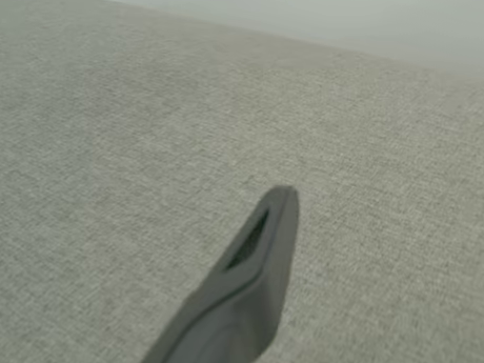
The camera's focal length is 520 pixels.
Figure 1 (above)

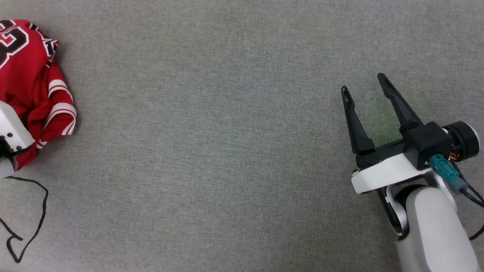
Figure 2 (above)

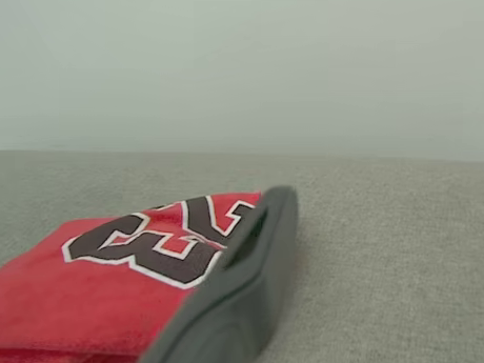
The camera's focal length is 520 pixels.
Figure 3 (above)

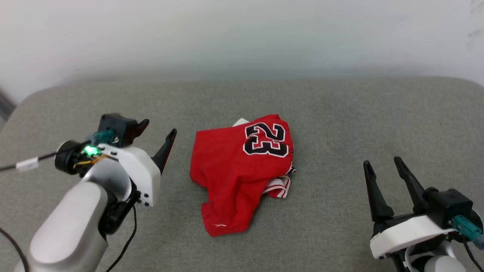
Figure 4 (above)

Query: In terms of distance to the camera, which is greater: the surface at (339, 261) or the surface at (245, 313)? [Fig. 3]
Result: The surface at (339, 261).
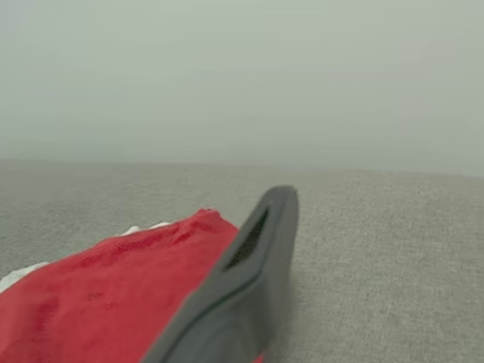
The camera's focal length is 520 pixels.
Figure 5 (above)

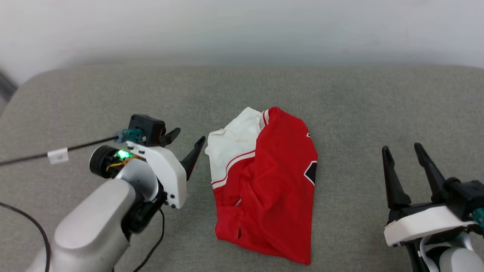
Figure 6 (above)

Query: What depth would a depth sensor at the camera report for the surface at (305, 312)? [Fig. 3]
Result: 0.300 m.
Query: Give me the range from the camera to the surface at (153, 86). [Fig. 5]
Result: 0.712 m.
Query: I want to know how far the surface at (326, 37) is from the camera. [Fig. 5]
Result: 0.574 m.
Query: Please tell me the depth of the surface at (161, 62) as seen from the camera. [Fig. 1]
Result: 0.334 m.
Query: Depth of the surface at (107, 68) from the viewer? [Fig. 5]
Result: 0.727 m.
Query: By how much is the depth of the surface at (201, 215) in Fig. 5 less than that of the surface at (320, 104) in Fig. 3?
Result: 0.330 m.
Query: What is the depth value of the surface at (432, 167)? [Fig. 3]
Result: 0.429 m.
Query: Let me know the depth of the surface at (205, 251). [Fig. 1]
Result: 0.186 m.
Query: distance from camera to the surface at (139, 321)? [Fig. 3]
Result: 0.241 m.
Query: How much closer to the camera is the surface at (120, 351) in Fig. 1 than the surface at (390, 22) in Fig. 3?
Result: 0.393 m.
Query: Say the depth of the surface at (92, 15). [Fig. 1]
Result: 0.441 m.
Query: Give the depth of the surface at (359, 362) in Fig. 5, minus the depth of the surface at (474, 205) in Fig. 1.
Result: 0.082 m.
